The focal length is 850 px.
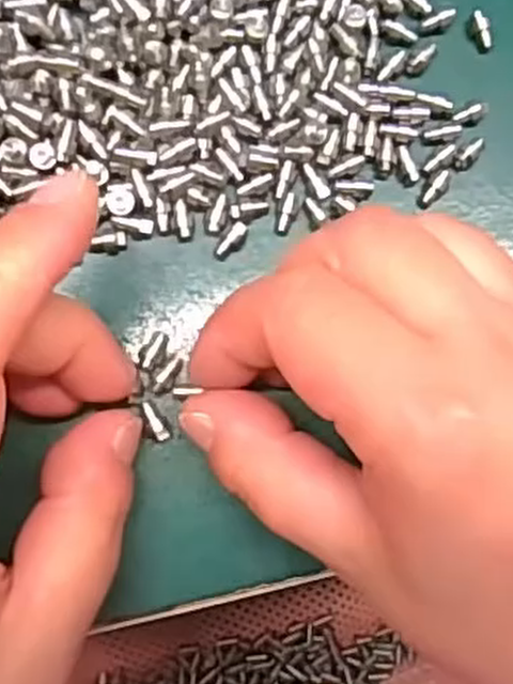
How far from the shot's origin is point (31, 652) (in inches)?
6.80

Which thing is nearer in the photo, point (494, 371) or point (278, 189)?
point (494, 371)

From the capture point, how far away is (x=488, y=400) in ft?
0.505

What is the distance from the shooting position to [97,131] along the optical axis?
0.692 feet

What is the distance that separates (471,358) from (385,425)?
0.021 m

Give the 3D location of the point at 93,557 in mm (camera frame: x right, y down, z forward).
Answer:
(-34, 46, 186)

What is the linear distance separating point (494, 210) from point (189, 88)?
0.085 metres

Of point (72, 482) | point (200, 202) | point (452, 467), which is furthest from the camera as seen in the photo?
point (200, 202)

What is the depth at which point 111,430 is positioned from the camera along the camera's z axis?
0.642ft

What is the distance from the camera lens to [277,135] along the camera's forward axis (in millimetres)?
215

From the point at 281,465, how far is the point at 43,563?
2.07 inches

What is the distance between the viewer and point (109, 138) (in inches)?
8.37

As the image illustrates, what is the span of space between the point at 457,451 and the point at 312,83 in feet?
0.362

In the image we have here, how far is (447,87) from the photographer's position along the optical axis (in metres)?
0.224

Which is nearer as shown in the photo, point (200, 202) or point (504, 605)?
point (504, 605)

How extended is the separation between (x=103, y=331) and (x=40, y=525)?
0.043 m

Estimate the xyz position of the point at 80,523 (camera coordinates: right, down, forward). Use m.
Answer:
(-0.037, 0.039, 0.187)

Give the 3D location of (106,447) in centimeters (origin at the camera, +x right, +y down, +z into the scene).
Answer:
(-3.3, 2.3, 19.4)

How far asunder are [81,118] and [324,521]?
112 mm

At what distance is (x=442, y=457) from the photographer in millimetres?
153

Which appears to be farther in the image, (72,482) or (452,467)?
(72,482)

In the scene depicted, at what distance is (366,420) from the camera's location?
15.9 cm

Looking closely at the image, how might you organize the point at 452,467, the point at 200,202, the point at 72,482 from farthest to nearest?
the point at 200,202
the point at 72,482
the point at 452,467
